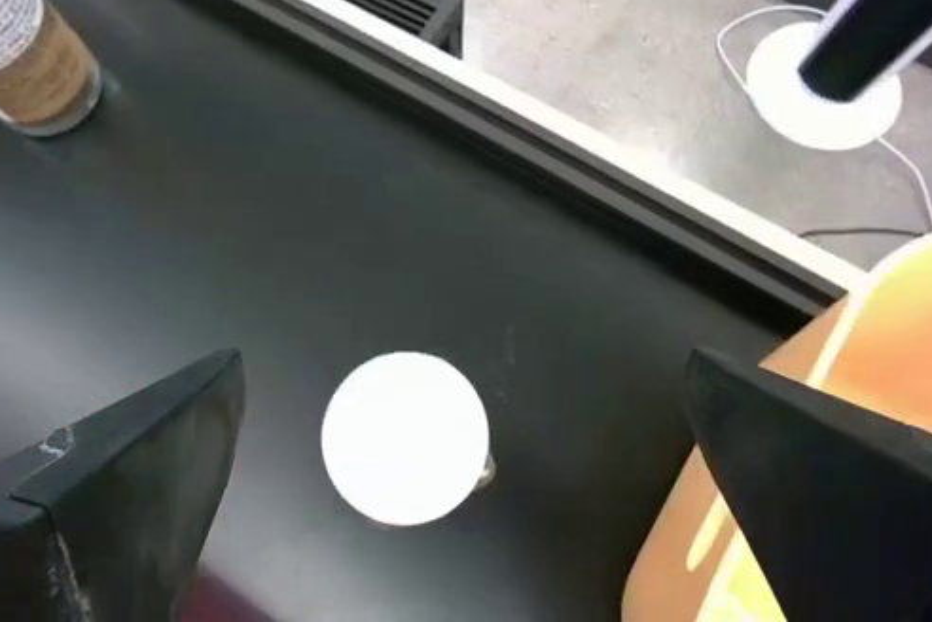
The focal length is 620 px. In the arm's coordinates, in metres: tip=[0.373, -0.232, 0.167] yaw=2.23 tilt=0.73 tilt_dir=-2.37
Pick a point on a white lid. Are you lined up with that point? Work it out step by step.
White lid: pixel (408, 437)
Spot straight below the gripper: (484, 424)
Error right in the image ≈ -0.020 m
Error up in the image ≈ -0.003 m
Image right, in the arm's axes = (cos(yaw), sin(yaw)) = (cos(2.23), sin(2.23)) = (-0.612, 0.790)
Image up, in the arm's axes = (-sin(yaw), cos(yaw)) = (-0.790, -0.612)
Move = error right × image right + error up × image up = -0.020 × (-0.612, 0.790) + (-0.003) × (-0.790, -0.612) = (0.015, -0.014) m
Goal = tip + move = (0.373, -0.232) + (0.015, -0.014) = (0.388, -0.246) m
Distance to move = √(0.015² + (-0.014)²) = 0.021 m
Lined up (within 0.02 m)? 0.021 ≥ 0.02, so no
